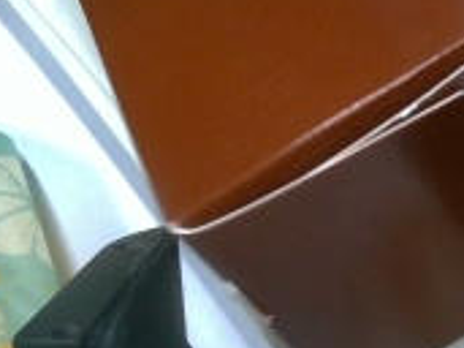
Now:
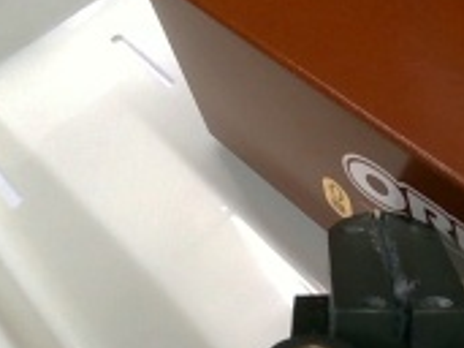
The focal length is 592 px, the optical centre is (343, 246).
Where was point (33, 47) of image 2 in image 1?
out of view
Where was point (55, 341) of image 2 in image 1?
[76, 69]
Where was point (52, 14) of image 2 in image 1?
out of view
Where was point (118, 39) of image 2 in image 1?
out of view
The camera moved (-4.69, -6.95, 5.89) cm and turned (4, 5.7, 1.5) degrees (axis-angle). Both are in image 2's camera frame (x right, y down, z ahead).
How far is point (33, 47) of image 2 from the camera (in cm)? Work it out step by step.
In image 1: out of view, so can't triangulate
Depth ≈ 19.5 cm
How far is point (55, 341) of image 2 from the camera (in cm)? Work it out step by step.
In image 1: (76, 69)
Lens distortion: small
Without the rotation = (76, 69) rotated by (-4, -5.7, -1.5) degrees = (3, 113)
Disparity in y = 113 - 341 = -228 px
Pixels from centre = 113 - 246 = -133 px
Depth = (focal length × move down - pixels from centre × move ahead) / disparity = (592 × (-6.95) - (-133) × 5.89) / (-228) = (-4114.4 - (-783.37)) / (-228) = -3331.03 / (-228) = 14.6 cm
